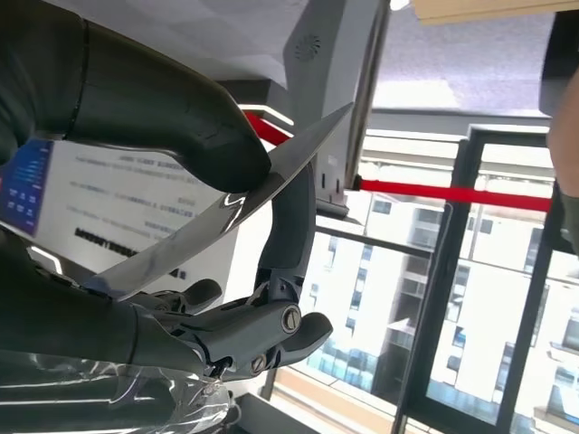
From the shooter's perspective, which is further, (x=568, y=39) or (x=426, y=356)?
(x=426, y=356)

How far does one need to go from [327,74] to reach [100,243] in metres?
3.589

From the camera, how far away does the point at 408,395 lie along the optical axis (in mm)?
3320

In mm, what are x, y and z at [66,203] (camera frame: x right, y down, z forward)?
(-2640, -156, 4420)

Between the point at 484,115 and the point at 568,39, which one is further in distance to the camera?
the point at 484,115

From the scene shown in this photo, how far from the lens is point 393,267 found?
12.268ft

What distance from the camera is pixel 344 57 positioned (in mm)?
1280

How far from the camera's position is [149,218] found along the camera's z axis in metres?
3.679

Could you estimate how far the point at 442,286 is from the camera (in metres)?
3.299

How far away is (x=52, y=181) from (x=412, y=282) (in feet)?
14.195

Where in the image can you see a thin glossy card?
[242,207]

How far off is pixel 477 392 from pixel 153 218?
318.8 centimetres

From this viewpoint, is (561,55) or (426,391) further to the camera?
(426,391)

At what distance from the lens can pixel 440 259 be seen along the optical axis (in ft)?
10.802

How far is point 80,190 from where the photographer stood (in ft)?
14.129

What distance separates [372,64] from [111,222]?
129.60 inches

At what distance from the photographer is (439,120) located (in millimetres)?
3264

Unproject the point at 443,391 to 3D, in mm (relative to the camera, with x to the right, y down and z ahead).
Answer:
(1295, 1472, 3345)
